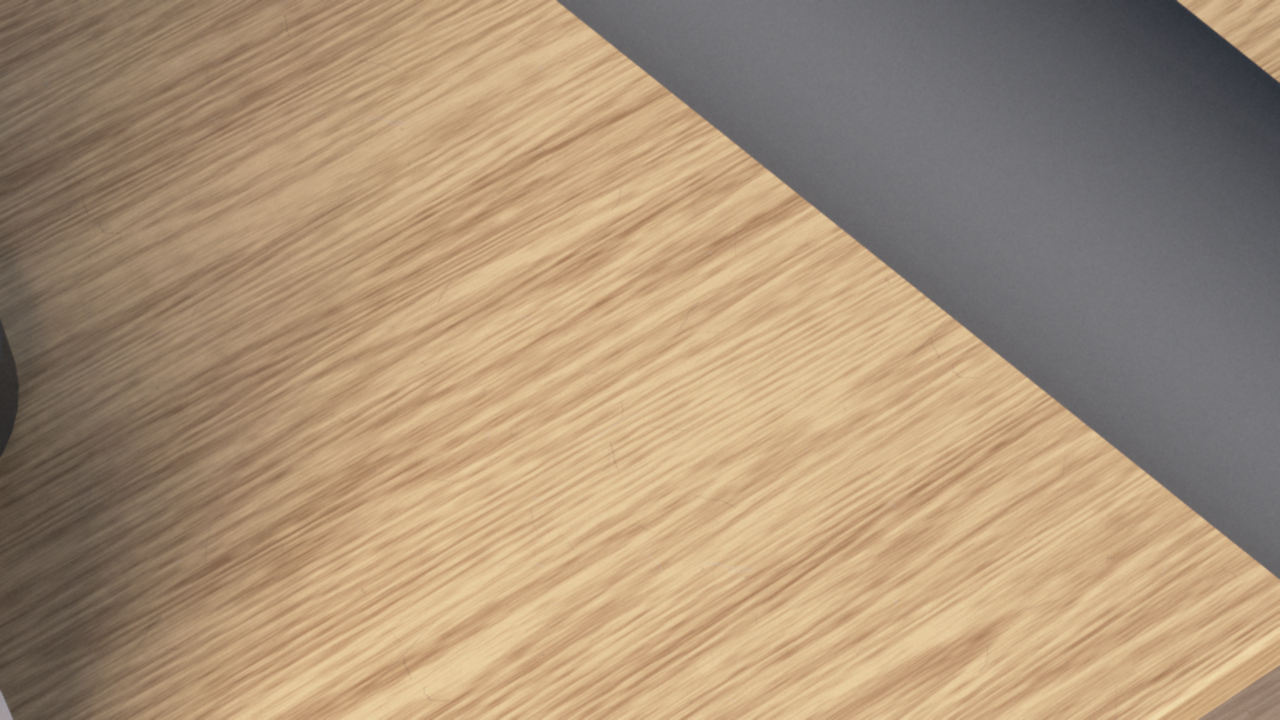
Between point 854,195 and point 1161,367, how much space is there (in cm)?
4.5

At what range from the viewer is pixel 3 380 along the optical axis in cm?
85.1

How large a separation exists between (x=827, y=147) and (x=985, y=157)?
0.069ft

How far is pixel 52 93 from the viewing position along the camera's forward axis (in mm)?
928

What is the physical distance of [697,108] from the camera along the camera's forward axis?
1.345ft

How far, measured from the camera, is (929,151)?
1.279ft

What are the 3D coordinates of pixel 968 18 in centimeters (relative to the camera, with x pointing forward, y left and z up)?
(38.6, -4.1, 4.3)

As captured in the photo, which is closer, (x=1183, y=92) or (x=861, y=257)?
(x=1183, y=92)

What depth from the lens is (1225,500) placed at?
400mm

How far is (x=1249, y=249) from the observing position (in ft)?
1.267

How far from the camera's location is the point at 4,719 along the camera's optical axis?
0.749 meters

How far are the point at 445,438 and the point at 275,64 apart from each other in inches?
5.49

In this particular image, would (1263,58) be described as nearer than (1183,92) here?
No

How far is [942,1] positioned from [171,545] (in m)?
0.505

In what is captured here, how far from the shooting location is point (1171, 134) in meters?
0.387

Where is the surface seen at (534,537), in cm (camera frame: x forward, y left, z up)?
(85.6, 2.9, -4.9)

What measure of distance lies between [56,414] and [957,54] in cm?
53.1

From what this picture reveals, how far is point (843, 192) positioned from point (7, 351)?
500 millimetres

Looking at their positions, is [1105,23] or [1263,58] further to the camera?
[1263,58]

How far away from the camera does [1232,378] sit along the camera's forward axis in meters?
0.389

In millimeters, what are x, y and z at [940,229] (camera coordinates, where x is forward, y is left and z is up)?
(395, -38, 17)
